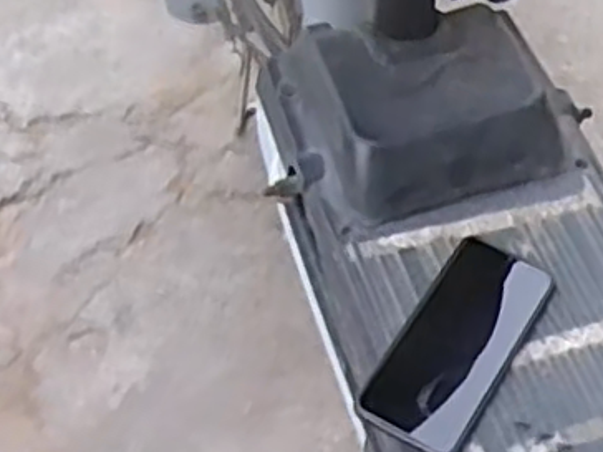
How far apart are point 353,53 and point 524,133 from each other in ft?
0.49

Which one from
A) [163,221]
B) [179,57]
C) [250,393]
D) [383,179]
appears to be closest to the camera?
[383,179]

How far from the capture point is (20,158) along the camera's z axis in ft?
4.00

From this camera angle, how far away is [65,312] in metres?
1.08

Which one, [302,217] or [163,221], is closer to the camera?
[302,217]

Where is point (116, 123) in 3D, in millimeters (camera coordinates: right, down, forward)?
(-220, -126, 1255)

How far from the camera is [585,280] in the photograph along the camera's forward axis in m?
0.69

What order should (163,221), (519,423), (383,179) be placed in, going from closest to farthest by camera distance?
1. (519,423)
2. (383,179)
3. (163,221)

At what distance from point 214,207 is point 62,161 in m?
0.19

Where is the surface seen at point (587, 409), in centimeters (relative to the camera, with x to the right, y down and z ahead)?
(19.2, 12.5, 63.5)

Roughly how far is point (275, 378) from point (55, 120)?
17.79 inches

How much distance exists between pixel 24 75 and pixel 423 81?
0.71 meters

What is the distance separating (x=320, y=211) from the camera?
759 millimetres

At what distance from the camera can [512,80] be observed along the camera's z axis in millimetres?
740

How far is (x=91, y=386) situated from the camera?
1043mm

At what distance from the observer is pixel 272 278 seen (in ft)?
3.59

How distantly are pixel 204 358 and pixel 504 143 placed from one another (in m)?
0.46

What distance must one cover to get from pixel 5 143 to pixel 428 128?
0.68m

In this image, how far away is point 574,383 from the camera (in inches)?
25.49

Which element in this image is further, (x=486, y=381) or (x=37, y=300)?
(x=37, y=300)

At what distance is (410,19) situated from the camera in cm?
76.7

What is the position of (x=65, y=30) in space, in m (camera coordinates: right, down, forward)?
(-0.300, -0.255, 1.346)
